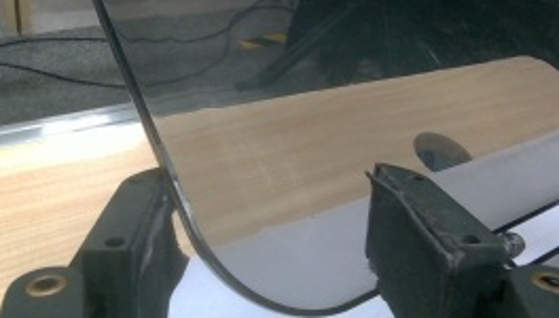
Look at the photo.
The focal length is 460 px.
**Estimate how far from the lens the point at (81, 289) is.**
6.4 cm

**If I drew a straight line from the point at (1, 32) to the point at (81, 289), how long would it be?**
141.5 cm

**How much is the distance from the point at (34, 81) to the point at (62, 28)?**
24.8 cm

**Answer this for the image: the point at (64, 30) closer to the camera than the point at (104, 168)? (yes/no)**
No

